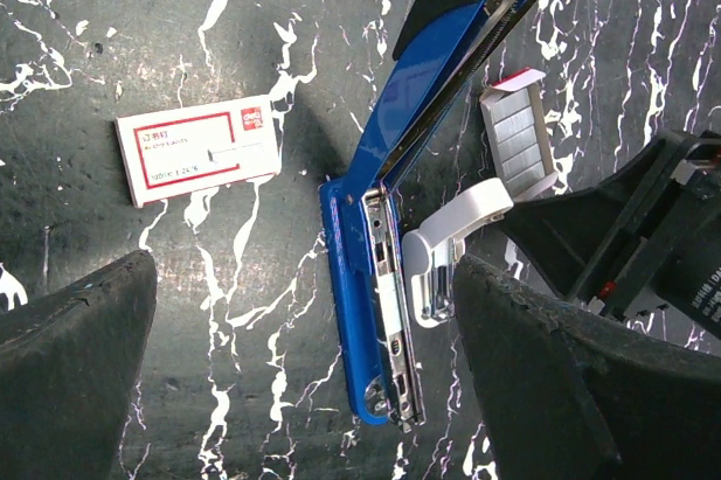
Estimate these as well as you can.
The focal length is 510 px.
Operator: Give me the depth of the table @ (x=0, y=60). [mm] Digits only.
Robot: 198
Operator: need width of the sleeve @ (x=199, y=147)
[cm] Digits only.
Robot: 3.6
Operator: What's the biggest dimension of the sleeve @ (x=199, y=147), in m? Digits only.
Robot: 0.069
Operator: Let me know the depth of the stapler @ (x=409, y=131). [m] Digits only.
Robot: 0.216
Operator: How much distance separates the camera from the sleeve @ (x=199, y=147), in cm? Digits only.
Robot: 22.4
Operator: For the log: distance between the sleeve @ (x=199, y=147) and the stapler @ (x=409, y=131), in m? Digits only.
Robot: 0.092
